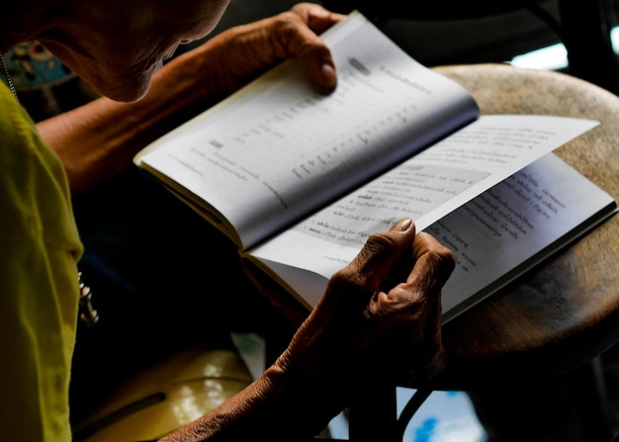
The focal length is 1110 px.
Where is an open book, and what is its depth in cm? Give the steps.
Position in the image: (376, 171)
Edge pixels: (146, 147), (613, 203)
Size in pixels = √((613 − 146)² + (203 − 147)²) = 470 px
Physical size ≈ 27.0 cm
Depth = focal length × physical size ÷ size in pixels = 1110 × 27.0 ÷ 470 = 63.8 cm
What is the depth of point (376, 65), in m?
0.73
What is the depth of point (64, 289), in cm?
48.4
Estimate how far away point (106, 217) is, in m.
0.75
